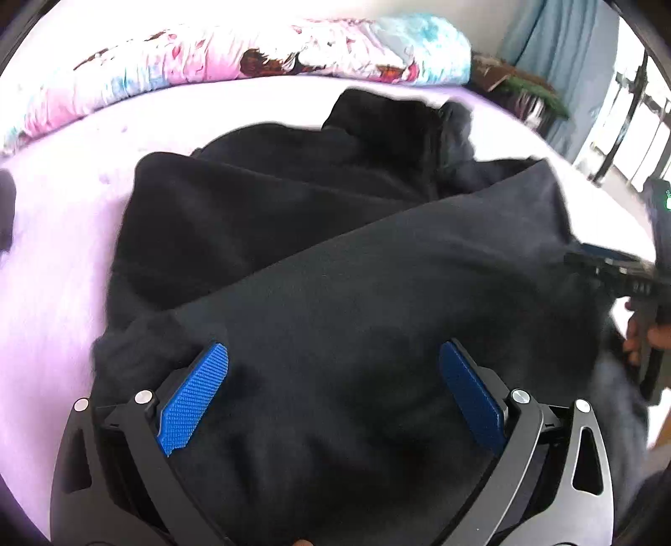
How much distance separates the camera from the large black hooded garment located at 319,261?
Answer:
The camera is separated from the large black hooded garment located at 319,261 by 15.3 cm.
Tell me the distance from the viewpoint to the spot at pixel 412,288.
Answer:
The spot at pixel 412,288 lies at roughly 15.0 cm from the camera.
Give the depth of the spot at pixel 495,200 relative to the camera.
Answer:
The range from the camera to the spot at pixel 495,200 is 22.0 cm.
camera to the spot at pixel 475,175 distance pls
Answer:
Measured from the camera, the spot at pixel 475,175 is 24.4 cm away.
Estimate depth: the spot at pixel 355,174.
Answer:
Measured from the camera, the spot at pixel 355,174 is 22.1 cm away.
Compute the depth of the spot at pixel 119,175 in camera coordinates.
Answer:
From the lens, the spot at pixel 119,175 is about 23.7 cm away.
camera to the spot at pixel 324,150 distance pls
Answer:
Seen from the camera, the spot at pixel 324,150 lies at a depth of 22.2 cm.
